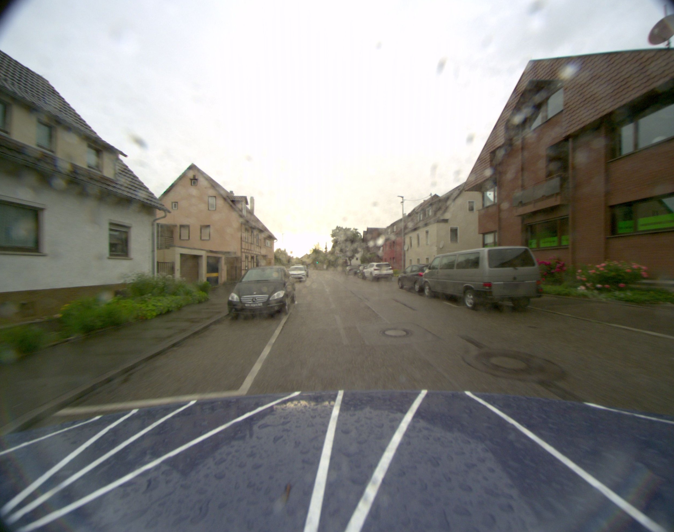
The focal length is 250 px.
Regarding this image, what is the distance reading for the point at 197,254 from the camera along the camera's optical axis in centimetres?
1506

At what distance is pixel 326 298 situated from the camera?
40.1 feet

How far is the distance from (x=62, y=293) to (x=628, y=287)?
17496 millimetres

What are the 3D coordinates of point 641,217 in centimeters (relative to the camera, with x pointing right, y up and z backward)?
(1044, 165, -823)

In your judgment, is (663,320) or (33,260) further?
(33,260)

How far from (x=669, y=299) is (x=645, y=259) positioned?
4.35 feet

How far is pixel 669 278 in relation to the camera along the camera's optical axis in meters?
7.21

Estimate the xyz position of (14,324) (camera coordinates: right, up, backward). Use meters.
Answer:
(-8.19, -1.49, -6.44)

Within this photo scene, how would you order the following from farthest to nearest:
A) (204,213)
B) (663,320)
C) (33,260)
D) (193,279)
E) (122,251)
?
(204,213), (193,279), (122,251), (33,260), (663,320)

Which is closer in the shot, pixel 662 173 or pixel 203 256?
pixel 662 173

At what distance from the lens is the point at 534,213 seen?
11461mm

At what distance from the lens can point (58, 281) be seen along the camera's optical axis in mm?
7500

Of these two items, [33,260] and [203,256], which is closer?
[33,260]

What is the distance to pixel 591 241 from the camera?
9392 mm

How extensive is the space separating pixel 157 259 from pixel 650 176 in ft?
65.5

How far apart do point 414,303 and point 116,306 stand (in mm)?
9822

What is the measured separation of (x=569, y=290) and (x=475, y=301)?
524 centimetres

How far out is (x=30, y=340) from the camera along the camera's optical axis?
4474 millimetres

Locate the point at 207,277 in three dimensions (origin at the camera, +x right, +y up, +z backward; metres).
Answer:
(-8.71, -0.79, -16.76)

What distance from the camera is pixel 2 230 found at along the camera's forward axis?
6.37 m

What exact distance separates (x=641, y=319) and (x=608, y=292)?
217 centimetres

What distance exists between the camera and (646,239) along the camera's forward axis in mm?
7754

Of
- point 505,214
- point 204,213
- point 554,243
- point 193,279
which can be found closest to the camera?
point 554,243
